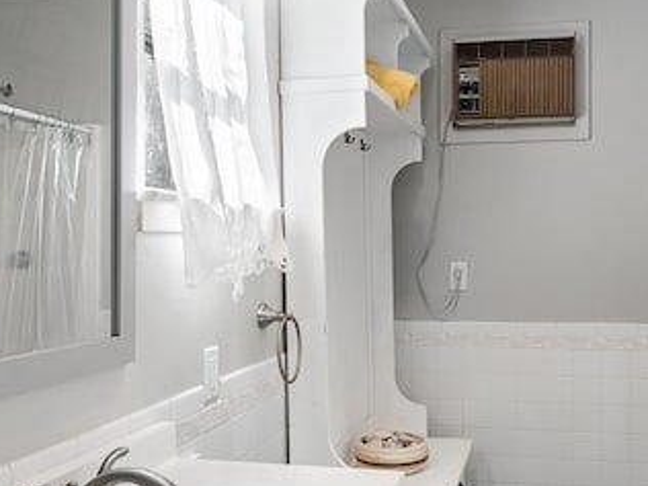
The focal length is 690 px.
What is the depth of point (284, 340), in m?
2.027
